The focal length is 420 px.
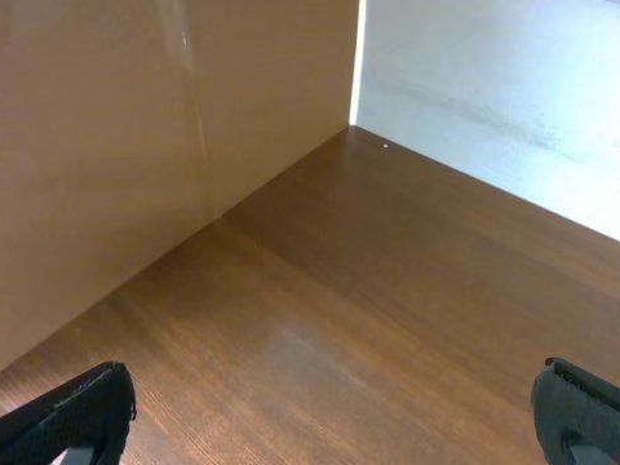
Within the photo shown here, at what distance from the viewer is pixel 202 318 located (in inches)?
23.44

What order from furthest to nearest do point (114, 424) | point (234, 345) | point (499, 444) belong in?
point (234, 345)
point (499, 444)
point (114, 424)

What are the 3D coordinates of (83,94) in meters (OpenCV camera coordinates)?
(-0.244, -0.149, 0.468)

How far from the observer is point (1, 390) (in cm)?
52.0

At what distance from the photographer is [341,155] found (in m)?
0.885

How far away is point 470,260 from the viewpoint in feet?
2.246

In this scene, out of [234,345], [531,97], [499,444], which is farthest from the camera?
[531,97]

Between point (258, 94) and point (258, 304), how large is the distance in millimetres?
335

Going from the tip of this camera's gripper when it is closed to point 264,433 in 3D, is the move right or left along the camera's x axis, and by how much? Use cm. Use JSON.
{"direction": "left", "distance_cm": 5.8}

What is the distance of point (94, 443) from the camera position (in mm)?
85

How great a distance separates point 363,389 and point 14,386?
421 mm

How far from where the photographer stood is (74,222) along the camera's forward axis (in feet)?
1.732

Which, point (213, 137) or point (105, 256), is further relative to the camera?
point (213, 137)

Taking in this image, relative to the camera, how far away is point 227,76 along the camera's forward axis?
61.7cm

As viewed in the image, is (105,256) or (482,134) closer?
(105,256)

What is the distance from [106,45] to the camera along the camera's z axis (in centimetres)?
46.4

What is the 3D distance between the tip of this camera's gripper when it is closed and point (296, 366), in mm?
473

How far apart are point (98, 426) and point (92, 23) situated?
47.3cm

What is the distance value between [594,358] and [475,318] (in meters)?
0.170

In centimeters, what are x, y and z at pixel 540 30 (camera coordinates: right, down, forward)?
(36.2, -31.8, 63.0)

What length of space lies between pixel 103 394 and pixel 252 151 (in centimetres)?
67.8

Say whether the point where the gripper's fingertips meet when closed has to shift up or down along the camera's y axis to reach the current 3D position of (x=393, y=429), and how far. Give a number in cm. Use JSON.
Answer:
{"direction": "down", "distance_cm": 20.0}

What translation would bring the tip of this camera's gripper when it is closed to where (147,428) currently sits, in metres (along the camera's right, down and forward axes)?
(-0.191, 0.190, 0.396)

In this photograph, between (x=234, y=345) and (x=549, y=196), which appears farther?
(x=549, y=196)

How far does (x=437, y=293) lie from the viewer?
2.077ft

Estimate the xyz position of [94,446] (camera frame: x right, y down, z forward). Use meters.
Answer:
(-0.042, 0.042, 0.085)

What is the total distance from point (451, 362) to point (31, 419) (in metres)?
0.558
